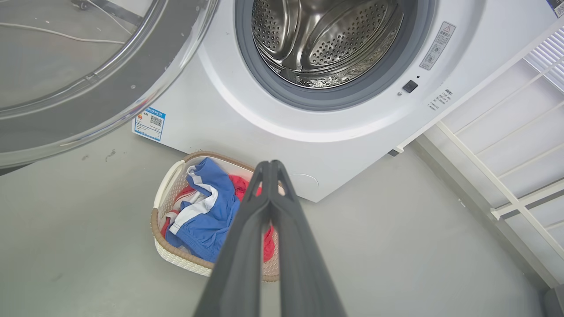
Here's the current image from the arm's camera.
In this image, the depth of the spot at pixel column 435, row 135 is roughly 1750 millimetres.
Along the camera's viewing axis, the spot at pixel column 330, row 48 is 777 millimetres out.
In this image, the depth of the spot at pixel column 135, row 245 is roughly 450 millimetres.
The spot at pixel column 161, row 224 and the spot at pixel column 473, row 185 differ in depth, and the closer of them is the spot at pixel column 161, row 224.
Along the camera's viewing axis, the spot at pixel column 471, row 301 is 886 millimetres out.
Measured point to point, the spot at pixel column 435, row 135 and the spot at pixel column 473, row 185 are 477 millimetres apart.
